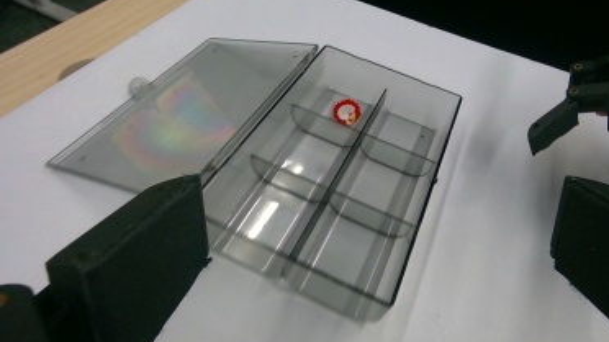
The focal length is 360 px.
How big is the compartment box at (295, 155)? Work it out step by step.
True size ≈ 25.1 cm
Edges: (146, 87), (422, 214)
Apparent size = √((422 - 146)² + (214 - 87)²) = 304 px
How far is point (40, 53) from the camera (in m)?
0.342
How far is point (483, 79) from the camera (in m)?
0.376
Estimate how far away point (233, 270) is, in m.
0.221
